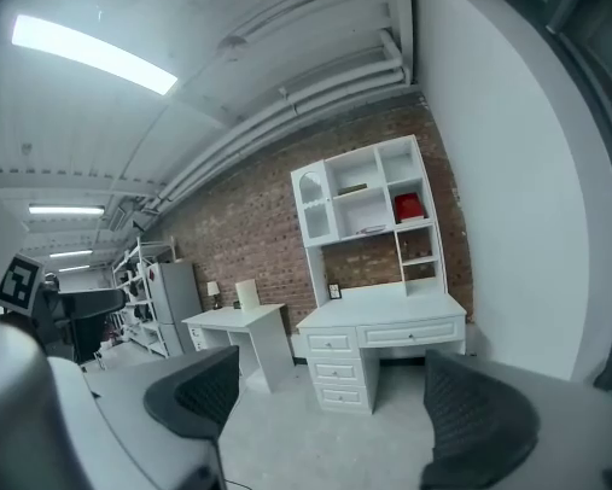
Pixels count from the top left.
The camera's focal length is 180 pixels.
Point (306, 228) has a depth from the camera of 1.46 m.
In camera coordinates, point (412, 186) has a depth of 1.26 m.
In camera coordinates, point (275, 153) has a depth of 1.98 m.
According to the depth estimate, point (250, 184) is 2.14 m from the camera.
